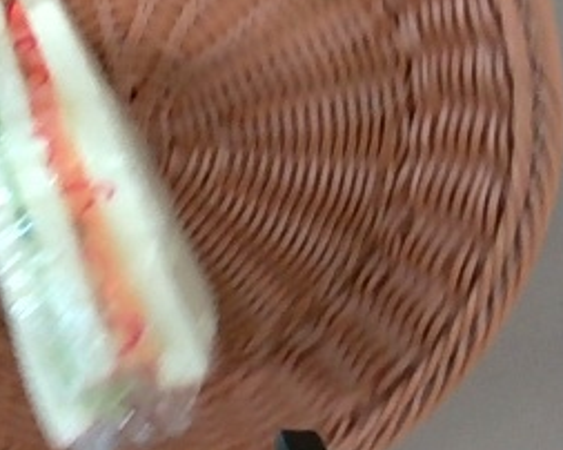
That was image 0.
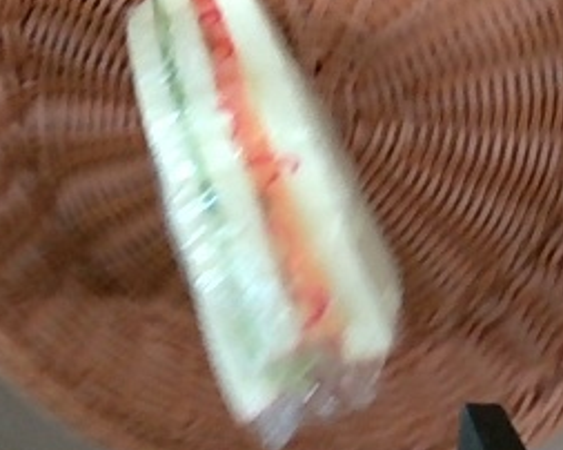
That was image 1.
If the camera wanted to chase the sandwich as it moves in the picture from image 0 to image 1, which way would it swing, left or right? right
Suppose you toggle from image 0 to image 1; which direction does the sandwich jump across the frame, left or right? right
